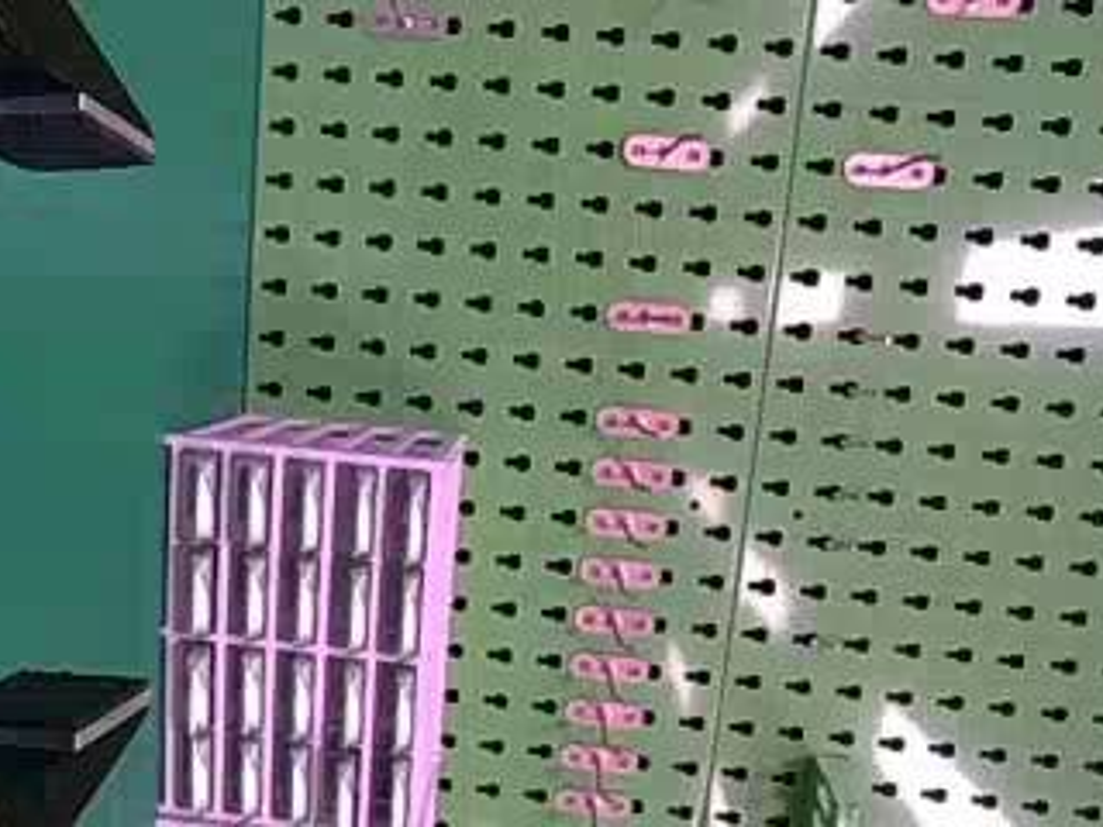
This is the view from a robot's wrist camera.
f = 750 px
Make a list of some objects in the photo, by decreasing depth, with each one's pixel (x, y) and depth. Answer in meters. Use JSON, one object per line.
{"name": "pink pegboard hook", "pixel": [591, 759], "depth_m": 0.758}
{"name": "pink pegboard hook", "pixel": [580, 711], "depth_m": 0.753}
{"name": "pink pegboard hook", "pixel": [594, 666], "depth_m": 0.745}
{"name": "pink pegboard hook", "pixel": [632, 625], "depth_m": 0.737}
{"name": "pink pegboard hook", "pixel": [604, 573], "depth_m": 0.732}
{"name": "pink pegboard hook", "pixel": [608, 522], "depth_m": 0.725}
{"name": "pink pegboard hook", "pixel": [615, 473], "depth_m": 0.719}
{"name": "pink pegboard hook", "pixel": [615, 422], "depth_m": 0.713}
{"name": "pink pegboard hook", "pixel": [632, 315], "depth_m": 0.698}
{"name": "pink pegboard hook", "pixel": [687, 153], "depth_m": 0.675}
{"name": "pink pegboard hook", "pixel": [870, 170], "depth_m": 0.667}
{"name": "pink storage rack", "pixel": [311, 566], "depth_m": 0.584}

